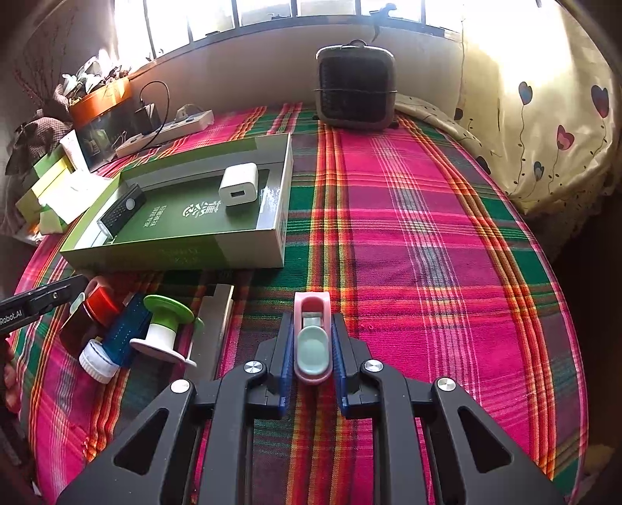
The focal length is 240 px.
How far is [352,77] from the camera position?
0.828ft

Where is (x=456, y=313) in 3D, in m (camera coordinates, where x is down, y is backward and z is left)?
(0.033, -0.125, -0.090)

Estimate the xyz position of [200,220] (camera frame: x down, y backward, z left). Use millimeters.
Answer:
(-35, -195, 97)

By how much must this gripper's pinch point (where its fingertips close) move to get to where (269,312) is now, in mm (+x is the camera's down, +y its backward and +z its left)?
(-6, -8, 25)

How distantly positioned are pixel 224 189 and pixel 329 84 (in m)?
0.227

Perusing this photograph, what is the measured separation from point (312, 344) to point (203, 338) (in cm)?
6.3

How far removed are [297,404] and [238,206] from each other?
0.165m

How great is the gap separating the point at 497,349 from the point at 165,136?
594 mm

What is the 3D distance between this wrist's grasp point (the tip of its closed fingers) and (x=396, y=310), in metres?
0.050

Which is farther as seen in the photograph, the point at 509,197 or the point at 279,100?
the point at 279,100

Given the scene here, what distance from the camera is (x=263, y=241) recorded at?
0.453 feet

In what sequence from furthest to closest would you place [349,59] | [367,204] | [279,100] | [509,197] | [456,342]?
1. [279,100]
2. [509,197]
3. [349,59]
4. [367,204]
5. [456,342]

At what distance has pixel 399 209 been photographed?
7.46 inches

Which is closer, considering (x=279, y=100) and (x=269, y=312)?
(x=269, y=312)

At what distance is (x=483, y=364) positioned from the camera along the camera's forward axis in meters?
0.102

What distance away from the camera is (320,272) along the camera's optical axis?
153 mm

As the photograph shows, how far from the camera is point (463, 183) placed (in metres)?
0.212

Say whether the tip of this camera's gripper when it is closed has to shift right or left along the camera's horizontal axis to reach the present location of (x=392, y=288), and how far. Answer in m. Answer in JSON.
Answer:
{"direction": "right", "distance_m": 0.050}

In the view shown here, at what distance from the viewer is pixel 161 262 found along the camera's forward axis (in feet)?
0.499

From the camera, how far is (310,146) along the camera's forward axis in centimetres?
27.9

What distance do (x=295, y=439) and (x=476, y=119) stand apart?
60.0cm

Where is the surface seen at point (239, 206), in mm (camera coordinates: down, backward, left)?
(-48, -202, 62)

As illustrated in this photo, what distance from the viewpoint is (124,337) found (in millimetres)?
115

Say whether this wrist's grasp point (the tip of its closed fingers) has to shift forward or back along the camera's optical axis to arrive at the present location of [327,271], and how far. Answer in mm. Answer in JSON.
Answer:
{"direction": "forward", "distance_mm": 24}

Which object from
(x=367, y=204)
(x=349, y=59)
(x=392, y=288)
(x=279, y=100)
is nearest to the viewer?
(x=392, y=288)

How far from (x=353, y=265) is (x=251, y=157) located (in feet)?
0.558

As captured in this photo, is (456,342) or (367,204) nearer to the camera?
(456,342)
